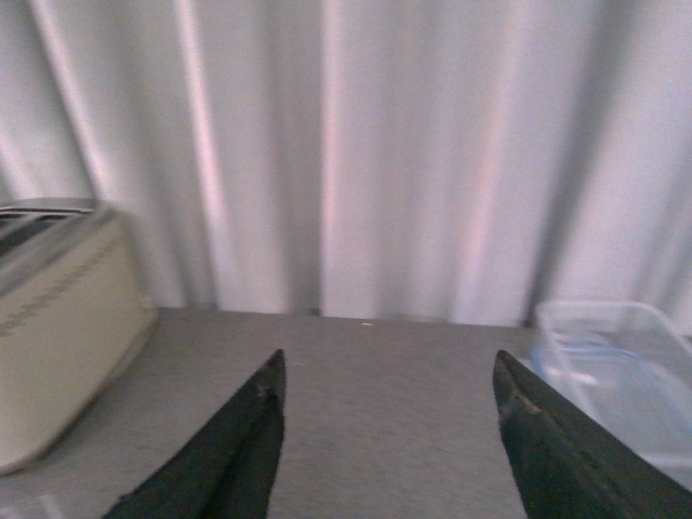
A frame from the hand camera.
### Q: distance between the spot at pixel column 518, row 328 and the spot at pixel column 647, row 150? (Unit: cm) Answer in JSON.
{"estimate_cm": 24.6}

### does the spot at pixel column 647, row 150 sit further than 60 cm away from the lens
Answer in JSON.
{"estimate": false}

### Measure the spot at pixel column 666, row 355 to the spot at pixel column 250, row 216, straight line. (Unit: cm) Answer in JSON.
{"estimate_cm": 47.7}

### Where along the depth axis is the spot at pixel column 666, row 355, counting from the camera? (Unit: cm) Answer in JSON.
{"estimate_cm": 45.4}

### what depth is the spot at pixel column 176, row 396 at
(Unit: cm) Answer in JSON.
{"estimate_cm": 46.5}

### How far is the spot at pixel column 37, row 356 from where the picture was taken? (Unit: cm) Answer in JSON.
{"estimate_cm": 37.1}

